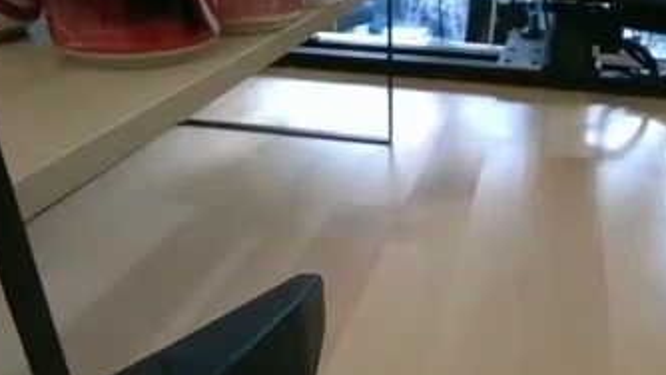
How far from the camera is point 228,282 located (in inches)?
15.45

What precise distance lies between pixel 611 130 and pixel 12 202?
53.2 cm

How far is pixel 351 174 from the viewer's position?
51.7 centimetres

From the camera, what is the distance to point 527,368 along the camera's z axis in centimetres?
30.8

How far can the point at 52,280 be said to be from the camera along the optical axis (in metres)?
0.406

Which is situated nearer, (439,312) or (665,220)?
(439,312)

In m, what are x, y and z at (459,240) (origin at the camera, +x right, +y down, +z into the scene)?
(0.084, 0.035, 0.418)

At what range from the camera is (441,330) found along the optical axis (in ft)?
1.116

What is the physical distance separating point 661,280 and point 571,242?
63mm

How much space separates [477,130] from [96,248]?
0.329 m

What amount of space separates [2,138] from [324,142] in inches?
14.72

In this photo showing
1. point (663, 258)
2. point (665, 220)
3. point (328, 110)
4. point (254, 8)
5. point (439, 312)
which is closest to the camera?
point (254, 8)

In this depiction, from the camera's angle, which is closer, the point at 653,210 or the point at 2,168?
the point at 2,168

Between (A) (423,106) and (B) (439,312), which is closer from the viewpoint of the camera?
(B) (439,312)

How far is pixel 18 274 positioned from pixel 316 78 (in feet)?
1.905

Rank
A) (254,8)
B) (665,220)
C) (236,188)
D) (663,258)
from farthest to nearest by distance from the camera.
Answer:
(236,188) > (665,220) > (663,258) > (254,8)

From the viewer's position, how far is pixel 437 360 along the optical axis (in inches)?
12.58

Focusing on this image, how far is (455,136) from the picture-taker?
578 mm

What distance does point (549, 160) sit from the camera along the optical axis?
20.68 inches

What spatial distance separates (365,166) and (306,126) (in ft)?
0.343

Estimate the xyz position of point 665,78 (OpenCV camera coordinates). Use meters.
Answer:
(0.363, -0.120, 0.655)

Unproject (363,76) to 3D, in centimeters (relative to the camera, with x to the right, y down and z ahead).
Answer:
(3.8, -12.7, 74.8)

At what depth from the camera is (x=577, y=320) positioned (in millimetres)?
337
